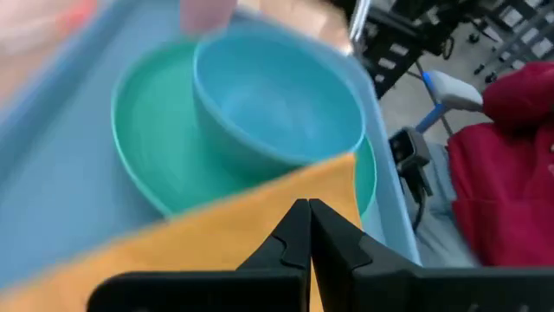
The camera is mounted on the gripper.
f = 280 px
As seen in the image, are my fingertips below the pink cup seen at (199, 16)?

Yes.

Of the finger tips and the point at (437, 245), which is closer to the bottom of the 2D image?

The point at (437, 245) is nearer the bottom of the 2D image than the finger tips.

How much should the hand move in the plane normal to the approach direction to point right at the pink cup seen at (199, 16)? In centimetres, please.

To center the pink cup seen at (199, 16) on the tool axis, the gripper moves 10.7 cm to the left and 10.2 cm up.

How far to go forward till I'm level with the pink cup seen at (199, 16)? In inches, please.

10.8 in ahead.

